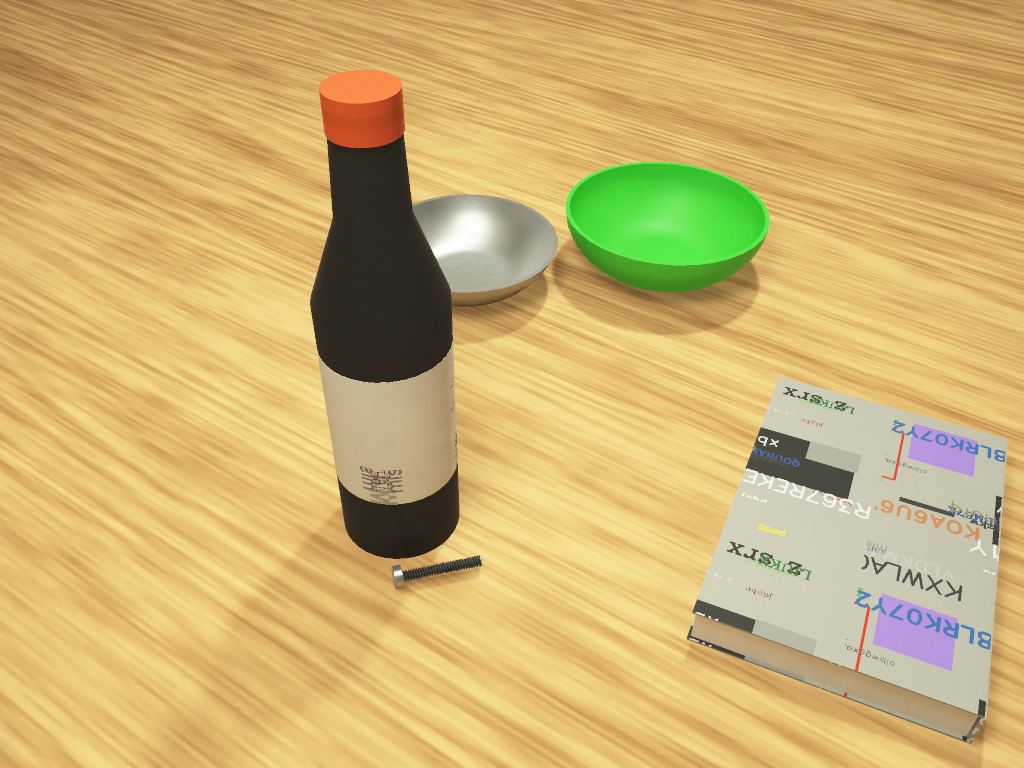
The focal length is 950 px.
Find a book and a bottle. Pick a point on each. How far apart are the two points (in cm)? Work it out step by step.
Book: pixel (863, 557), depth ≈ 44.8 cm
Bottle: pixel (383, 331), depth ≈ 38.0 cm
Difference across the image ≈ 24.1 cm
Depth difference = 44.8 - 38.0 = 6.8 cm
Total distance = √(difference across the image² + depth difference²) = √(24.1² + 6.8²) = 25.0 cm
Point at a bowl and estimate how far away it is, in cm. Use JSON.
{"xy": [486, 245], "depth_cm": 68.0}
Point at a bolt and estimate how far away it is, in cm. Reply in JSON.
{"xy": [432, 570], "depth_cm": 45.6}
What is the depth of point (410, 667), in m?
0.42
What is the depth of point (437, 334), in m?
0.40
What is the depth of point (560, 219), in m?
0.72
